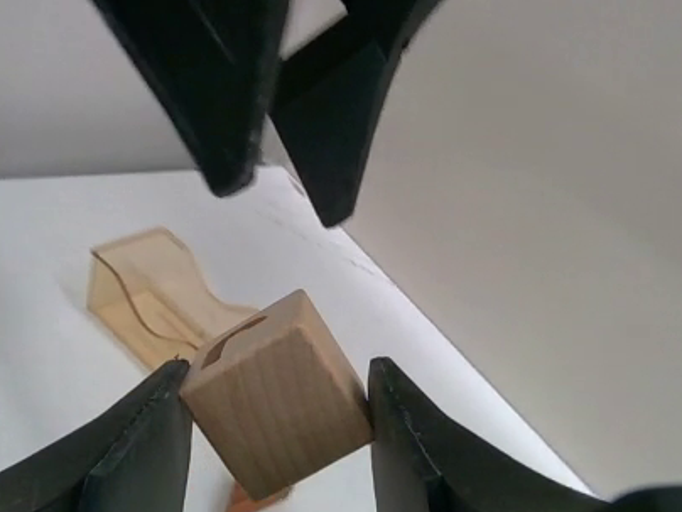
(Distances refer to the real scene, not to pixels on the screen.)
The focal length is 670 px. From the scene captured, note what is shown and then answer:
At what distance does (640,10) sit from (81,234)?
0.532m

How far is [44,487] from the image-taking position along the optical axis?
77mm

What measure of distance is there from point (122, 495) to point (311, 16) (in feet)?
2.702

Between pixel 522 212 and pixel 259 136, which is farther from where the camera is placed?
pixel 522 212

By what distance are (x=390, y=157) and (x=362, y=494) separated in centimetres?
39.1

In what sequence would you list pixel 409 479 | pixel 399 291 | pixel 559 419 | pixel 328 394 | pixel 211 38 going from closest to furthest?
1. pixel 409 479
2. pixel 328 394
3. pixel 211 38
4. pixel 559 419
5. pixel 399 291

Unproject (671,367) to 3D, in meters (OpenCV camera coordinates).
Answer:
(0.275, 0.093, 0.565)

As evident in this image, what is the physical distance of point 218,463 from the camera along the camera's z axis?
0.493m

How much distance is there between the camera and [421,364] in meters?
0.681

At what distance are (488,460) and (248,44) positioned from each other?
13.9 centimetres

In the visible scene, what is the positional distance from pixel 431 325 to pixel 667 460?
267mm

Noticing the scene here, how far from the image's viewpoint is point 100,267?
53.5 centimetres

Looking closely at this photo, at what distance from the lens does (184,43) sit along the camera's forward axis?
0.631 ft

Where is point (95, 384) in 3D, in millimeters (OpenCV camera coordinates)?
(-193, 100, 509)

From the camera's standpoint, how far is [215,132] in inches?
7.54

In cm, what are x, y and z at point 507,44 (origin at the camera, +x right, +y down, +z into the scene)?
(15.6, -19.8, 64.6)

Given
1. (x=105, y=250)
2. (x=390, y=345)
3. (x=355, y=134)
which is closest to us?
(x=355, y=134)

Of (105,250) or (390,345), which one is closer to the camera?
(105,250)

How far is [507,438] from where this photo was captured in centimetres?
64.0

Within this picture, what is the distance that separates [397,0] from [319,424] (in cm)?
20.8

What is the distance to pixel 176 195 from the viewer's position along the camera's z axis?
2.500 feet

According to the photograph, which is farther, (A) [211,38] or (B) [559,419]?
(B) [559,419]

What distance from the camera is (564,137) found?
614 mm
